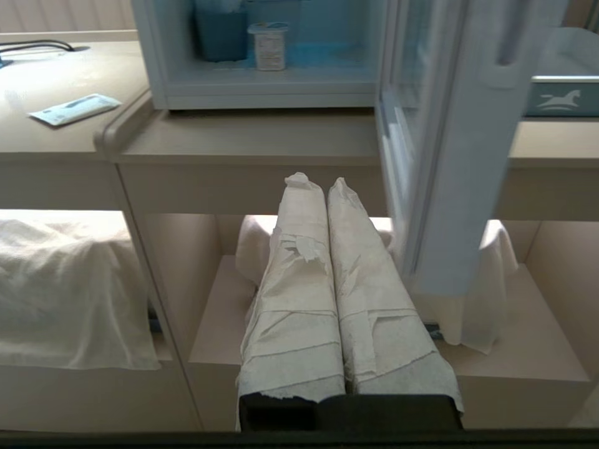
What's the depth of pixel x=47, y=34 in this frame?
About 112.2 centimetres from the camera.
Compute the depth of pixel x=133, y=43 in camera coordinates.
109.8 centimetres or so.
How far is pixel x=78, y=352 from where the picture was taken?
Looks like 87.3 centimetres.
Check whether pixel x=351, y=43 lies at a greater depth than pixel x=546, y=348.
no
